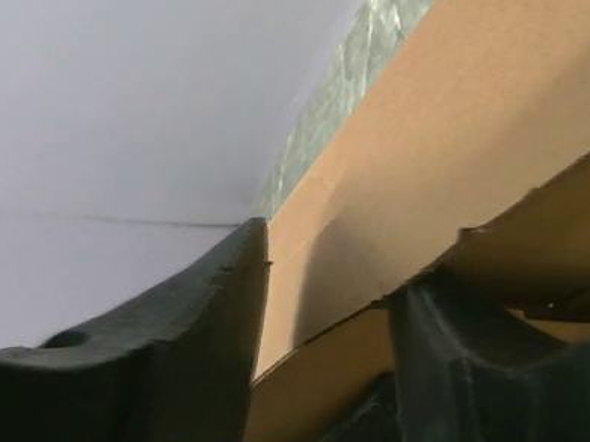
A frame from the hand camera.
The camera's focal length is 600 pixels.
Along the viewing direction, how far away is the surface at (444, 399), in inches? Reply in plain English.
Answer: Approximately 2.8 inches.
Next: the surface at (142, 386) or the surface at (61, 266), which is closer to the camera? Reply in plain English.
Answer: Should be the surface at (142, 386).
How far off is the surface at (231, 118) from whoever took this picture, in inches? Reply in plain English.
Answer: It's 29.4 inches away.
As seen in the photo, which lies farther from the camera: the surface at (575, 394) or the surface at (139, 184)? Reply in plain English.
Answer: The surface at (139, 184).
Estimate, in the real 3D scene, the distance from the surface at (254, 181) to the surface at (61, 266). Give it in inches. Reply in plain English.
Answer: Best guess: 10.9 inches.
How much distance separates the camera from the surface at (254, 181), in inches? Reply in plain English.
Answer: It's about 34.0 inches away.
